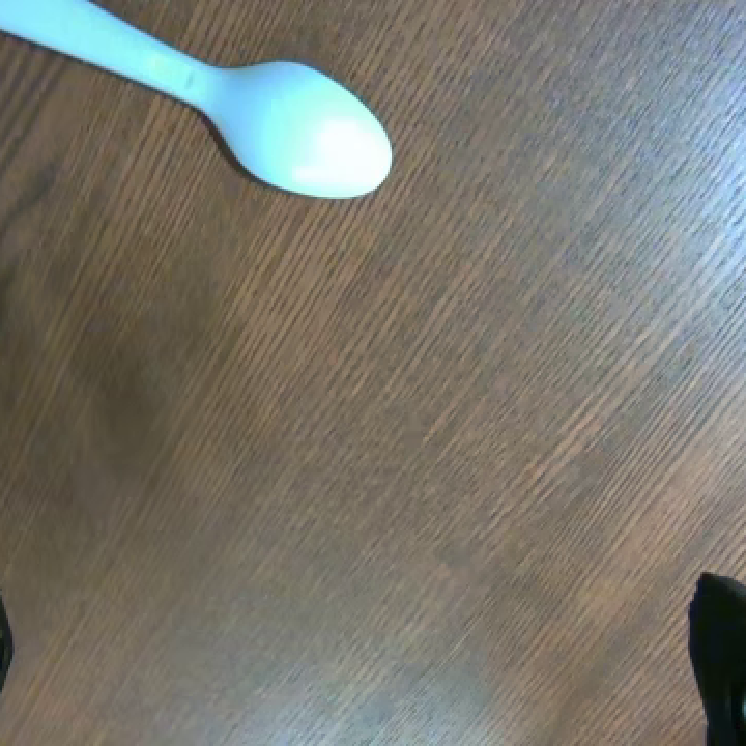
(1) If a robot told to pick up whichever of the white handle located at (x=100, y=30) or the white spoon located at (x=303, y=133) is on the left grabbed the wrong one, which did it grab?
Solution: The white spoon
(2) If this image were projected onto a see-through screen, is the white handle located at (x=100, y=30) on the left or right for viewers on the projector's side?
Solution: Left
